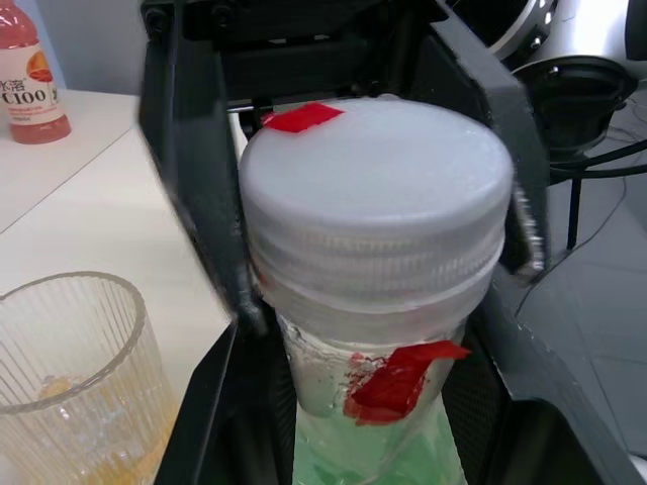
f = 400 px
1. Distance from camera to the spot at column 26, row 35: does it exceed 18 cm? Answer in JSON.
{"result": true}
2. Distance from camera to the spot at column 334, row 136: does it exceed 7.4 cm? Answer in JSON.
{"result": false}
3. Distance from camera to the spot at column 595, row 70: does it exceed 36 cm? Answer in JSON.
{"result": false}
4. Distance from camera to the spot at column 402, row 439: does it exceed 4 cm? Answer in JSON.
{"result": true}
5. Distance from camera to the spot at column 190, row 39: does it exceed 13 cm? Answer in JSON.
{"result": false}
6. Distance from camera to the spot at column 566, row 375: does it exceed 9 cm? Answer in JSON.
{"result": false}
